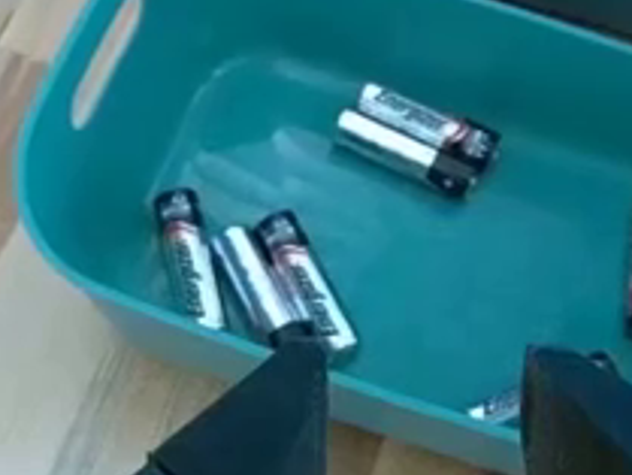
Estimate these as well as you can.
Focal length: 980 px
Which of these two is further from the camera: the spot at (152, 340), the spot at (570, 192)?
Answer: The spot at (570, 192).
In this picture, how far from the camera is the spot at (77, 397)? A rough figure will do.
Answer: 29 cm.
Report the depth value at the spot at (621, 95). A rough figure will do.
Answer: 31 cm.
